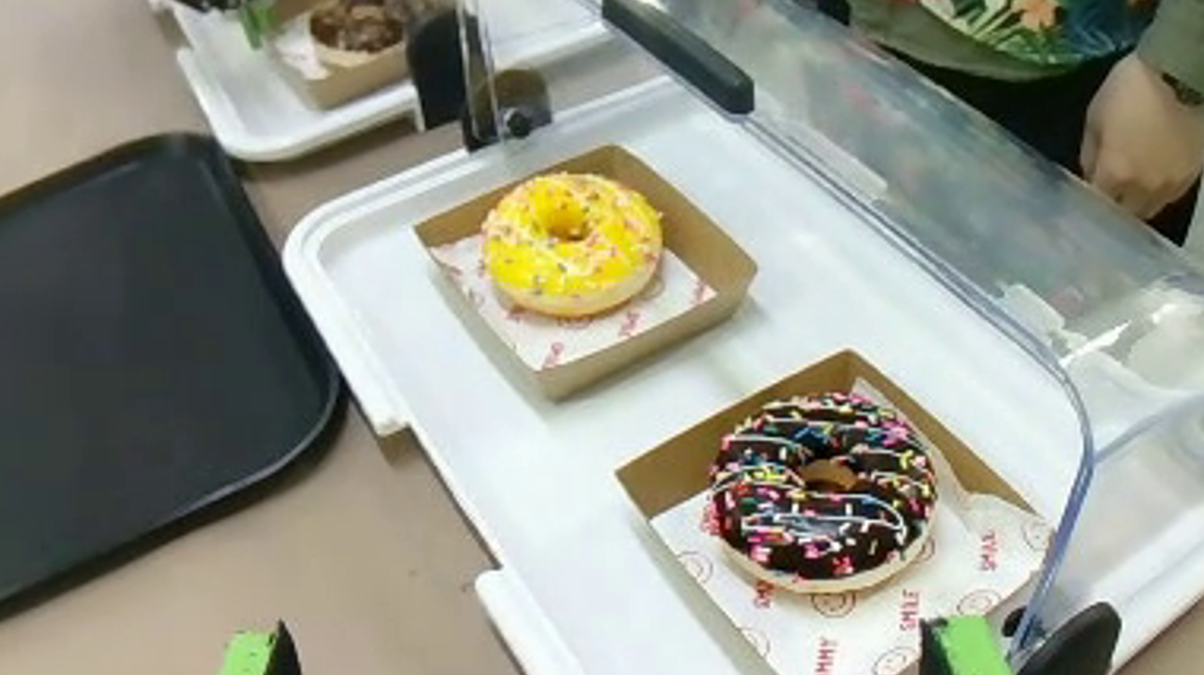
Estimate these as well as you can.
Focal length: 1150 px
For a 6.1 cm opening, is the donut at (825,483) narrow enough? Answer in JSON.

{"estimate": false}

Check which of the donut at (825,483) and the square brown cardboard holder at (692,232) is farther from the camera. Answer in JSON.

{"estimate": "square brown cardboard holder"}

